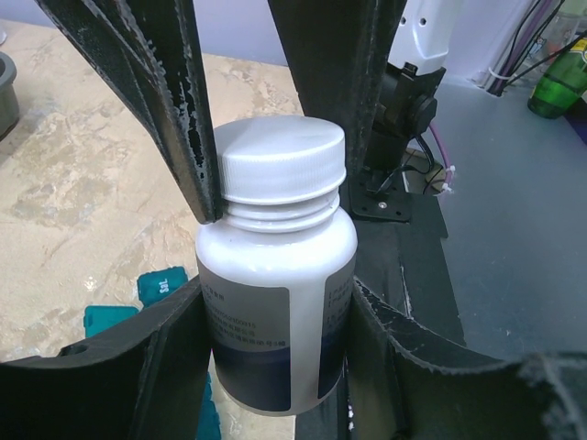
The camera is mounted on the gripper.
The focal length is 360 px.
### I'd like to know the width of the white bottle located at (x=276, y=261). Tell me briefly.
Approximately 1.7 inches.

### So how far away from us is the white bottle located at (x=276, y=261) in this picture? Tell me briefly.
The camera is 3.6 inches from the white bottle located at (x=276, y=261).

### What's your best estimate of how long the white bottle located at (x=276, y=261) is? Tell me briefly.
It comes to about 3.9 inches.

